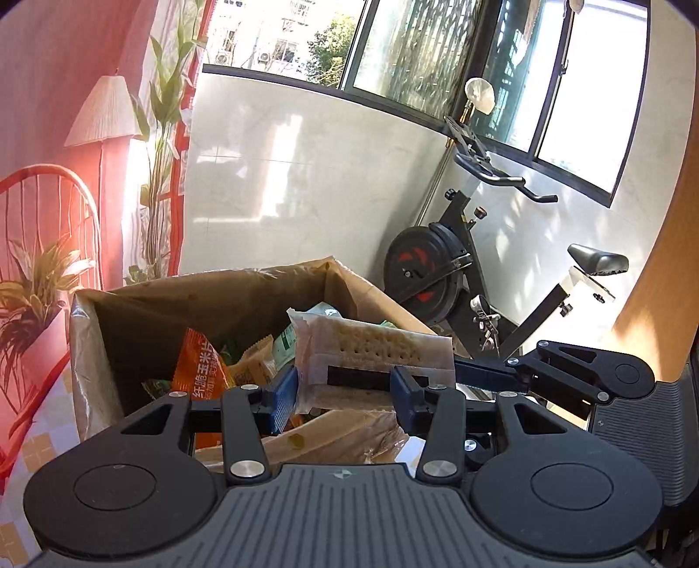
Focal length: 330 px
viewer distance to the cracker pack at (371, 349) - 15.7 cm
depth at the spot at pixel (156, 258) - 84.7 cm
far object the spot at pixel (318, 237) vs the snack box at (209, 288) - the spot at pixel (318, 237)
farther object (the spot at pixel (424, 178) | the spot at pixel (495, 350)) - the spot at pixel (424, 178)
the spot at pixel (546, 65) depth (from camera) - 113.2 cm
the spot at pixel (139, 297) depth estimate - 26.9 cm
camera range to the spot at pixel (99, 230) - 48.8 cm
